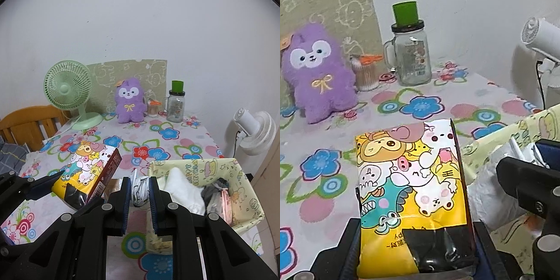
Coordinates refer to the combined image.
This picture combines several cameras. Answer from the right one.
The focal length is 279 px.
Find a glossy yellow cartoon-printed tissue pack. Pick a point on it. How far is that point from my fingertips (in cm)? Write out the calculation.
Where the fingertips would meet: pixel (413, 226), depth ≈ 13.1 cm
Glossy yellow cartoon-printed tissue pack: pixel (414, 200), depth ≈ 11.2 cm
Ahead = object depth - fingertip depth = 11.2 - 13.1 = -1.9 cm
Right of the fingertips ≈ 0.0 cm
Down from the fingertips ≈ -1.6 cm
Distance = √(ahead² + right² + down²) = √((-1.9)² + 0.0² + (-1.6)²) = 2.5 cm
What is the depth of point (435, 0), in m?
0.670
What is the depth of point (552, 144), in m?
0.125
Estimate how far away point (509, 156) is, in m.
0.134
